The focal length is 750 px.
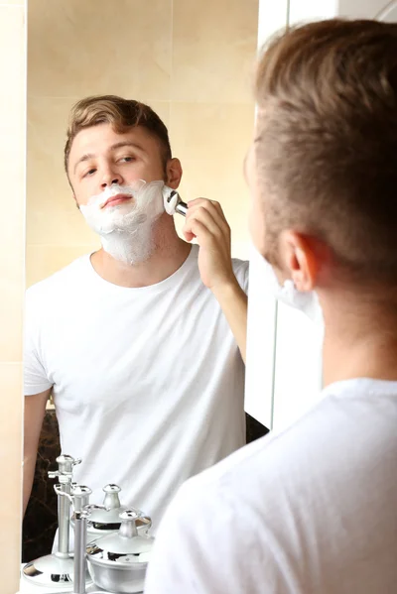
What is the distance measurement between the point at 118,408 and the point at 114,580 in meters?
0.29

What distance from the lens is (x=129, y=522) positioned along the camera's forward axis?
1.23 meters

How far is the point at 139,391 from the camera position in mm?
1254

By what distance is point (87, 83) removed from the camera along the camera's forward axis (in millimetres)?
1236

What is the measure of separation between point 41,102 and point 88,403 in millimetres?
511

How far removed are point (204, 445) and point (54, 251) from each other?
415 millimetres

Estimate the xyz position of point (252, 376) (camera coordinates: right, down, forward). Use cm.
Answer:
(8, 12, 113)

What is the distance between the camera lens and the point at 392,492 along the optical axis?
52cm

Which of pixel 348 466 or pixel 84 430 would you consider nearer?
pixel 348 466

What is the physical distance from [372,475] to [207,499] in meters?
0.12

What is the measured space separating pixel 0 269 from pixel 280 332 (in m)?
0.57

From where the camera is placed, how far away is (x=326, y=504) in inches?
20.0

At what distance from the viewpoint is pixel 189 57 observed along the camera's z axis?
1.23 metres

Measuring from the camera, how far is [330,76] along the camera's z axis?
51cm

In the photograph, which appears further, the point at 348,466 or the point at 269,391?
the point at 269,391

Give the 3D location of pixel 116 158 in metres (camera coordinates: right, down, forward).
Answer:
(-0.13, -0.23, 1.22)

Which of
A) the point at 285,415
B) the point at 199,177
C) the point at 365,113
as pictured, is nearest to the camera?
the point at 365,113

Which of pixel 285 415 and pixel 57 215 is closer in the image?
pixel 285 415

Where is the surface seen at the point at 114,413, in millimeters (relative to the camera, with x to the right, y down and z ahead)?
(-141, 195, 1259)

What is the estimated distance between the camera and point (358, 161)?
503 mm

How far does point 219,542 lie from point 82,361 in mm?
791

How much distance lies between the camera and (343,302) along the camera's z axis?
0.57 meters

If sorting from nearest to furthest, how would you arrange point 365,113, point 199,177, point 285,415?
point 365,113
point 285,415
point 199,177
